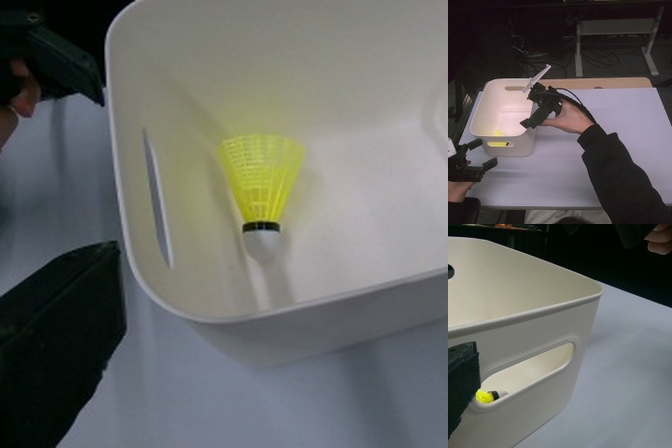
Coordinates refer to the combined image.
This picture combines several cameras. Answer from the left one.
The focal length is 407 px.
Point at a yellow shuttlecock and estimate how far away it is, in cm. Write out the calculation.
Pixel: (260, 191)
Edges: (261, 135), (261, 260)
Apparent span = 260 - 135 = 125 px
Real span ~ 8.5 cm
Depth = focal length * real span / apparent span = 407 * 8.5 / 125 = 27.7 cm
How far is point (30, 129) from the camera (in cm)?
35.6
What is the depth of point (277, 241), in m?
0.282
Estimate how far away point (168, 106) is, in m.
0.253
